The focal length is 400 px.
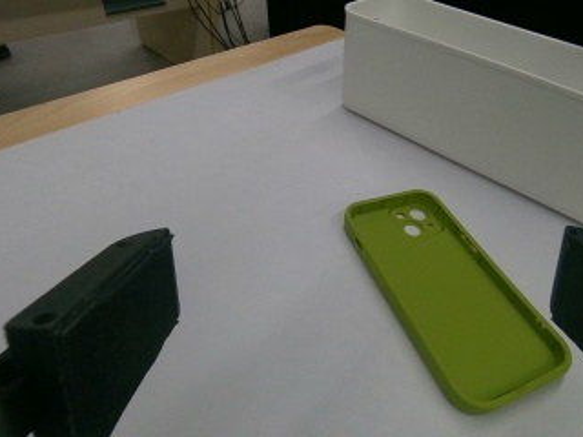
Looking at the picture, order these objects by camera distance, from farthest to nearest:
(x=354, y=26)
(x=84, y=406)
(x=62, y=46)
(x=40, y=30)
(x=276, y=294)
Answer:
1. (x=62, y=46)
2. (x=40, y=30)
3. (x=354, y=26)
4. (x=276, y=294)
5. (x=84, y=406)

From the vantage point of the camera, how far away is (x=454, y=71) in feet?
0.963

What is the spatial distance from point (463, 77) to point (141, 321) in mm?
296

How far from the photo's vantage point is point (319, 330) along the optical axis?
0.730ft

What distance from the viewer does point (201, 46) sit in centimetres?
165.3

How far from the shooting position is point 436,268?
25.2 cm

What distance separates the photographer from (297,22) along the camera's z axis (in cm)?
131.6

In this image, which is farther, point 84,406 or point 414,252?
point 414,252

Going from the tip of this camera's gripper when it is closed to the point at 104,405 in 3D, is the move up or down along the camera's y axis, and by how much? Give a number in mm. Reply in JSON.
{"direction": "down", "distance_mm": 23}

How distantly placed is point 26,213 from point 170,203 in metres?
0.094

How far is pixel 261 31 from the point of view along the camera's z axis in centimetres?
184.8

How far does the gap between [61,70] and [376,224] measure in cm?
192.7

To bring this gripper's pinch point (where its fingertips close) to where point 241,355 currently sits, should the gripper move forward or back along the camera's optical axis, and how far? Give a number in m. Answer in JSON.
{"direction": "forward", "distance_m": 0.099}

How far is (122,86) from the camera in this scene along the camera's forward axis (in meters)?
0.458

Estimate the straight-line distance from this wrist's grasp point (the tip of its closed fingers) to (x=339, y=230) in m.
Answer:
0.167

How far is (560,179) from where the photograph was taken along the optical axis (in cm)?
27.8

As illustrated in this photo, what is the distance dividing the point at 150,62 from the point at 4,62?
58.8cm

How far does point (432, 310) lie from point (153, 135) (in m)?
0.271

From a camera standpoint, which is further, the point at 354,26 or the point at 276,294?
the point at 354,26

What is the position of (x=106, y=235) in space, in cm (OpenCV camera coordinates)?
(-12.1, 1.1, 27.0)

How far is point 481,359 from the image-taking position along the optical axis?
8.19 inches

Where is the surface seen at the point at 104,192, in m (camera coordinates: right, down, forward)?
(-0.136, -0.019, 0.301)

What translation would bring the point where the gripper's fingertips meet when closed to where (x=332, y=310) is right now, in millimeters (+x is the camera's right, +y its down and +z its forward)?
(6, 47, 119)

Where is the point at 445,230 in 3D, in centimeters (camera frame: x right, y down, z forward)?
(11.1, 0.8, 27.7)

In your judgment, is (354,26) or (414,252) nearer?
(414,252)

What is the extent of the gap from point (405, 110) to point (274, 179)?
0.135 m

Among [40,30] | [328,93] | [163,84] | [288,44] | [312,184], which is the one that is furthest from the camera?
[40,30]
